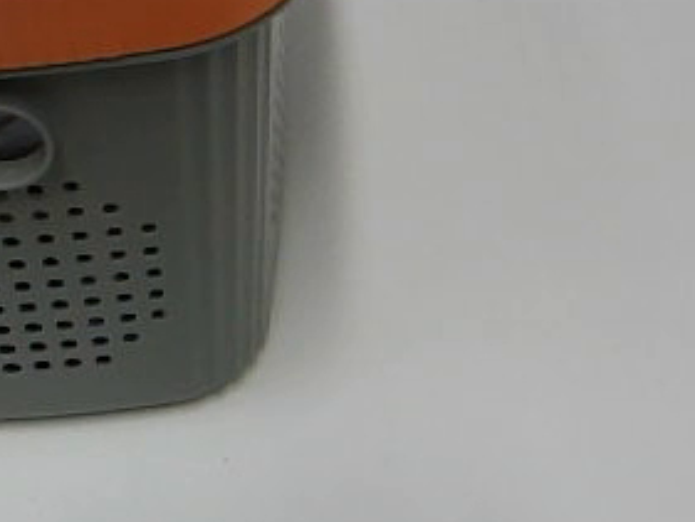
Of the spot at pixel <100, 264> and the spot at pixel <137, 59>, the spot at pixel <137, 59> is higher.
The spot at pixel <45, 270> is nine centimetres above the table.
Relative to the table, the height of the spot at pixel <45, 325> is six centimetres.
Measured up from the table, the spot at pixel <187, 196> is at eleven centimetres.
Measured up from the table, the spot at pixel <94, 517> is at zero centimetres.
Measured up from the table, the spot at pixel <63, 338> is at five centimetres.
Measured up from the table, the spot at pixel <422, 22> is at zero centimetres.
